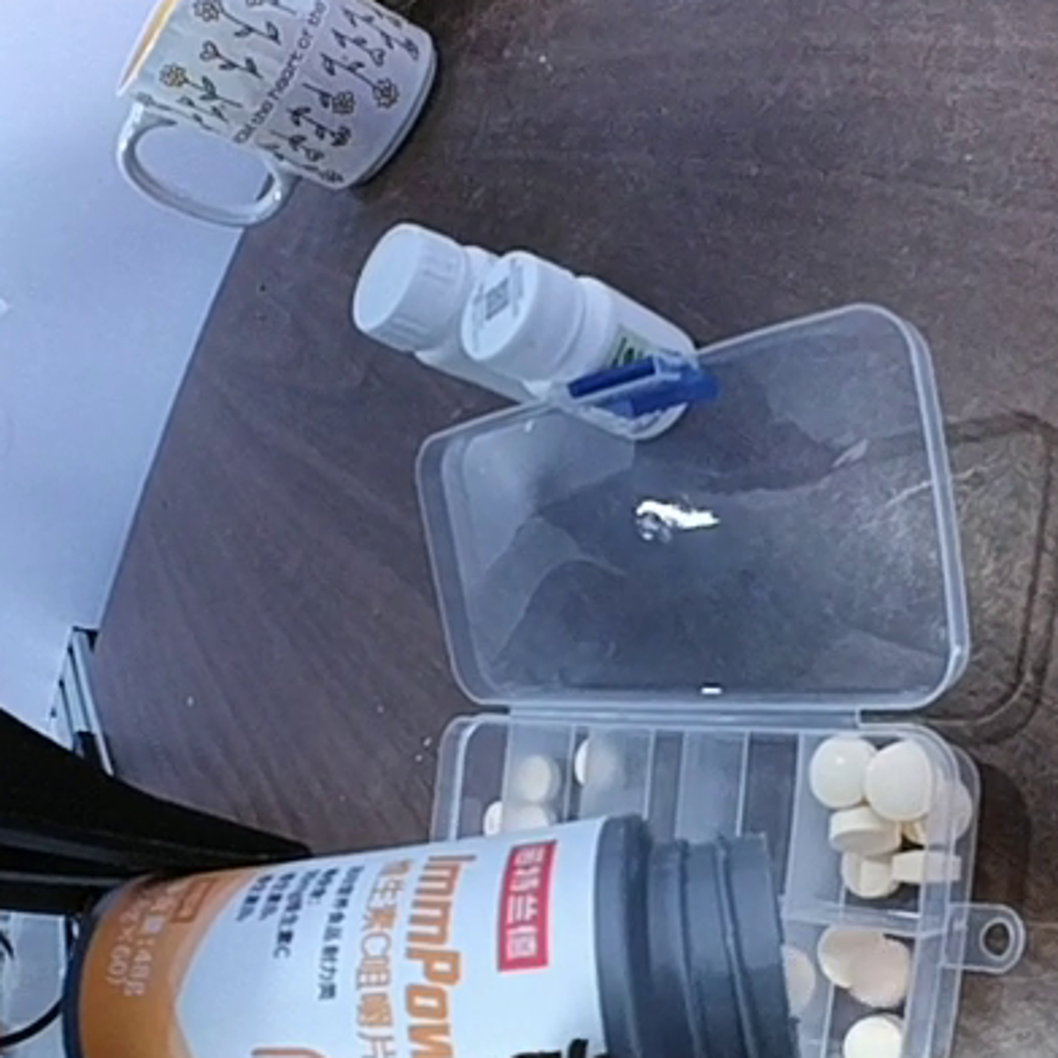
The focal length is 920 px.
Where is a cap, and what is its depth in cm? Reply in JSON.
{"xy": [414, 284], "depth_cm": 20.3}
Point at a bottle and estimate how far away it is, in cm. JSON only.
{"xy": [311, 1018], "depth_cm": 10.3}
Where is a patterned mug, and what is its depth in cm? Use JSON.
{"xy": [271, 55], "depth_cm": 30.8}
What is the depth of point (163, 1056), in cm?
10.8
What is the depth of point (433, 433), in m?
0.290
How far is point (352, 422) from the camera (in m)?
0.336
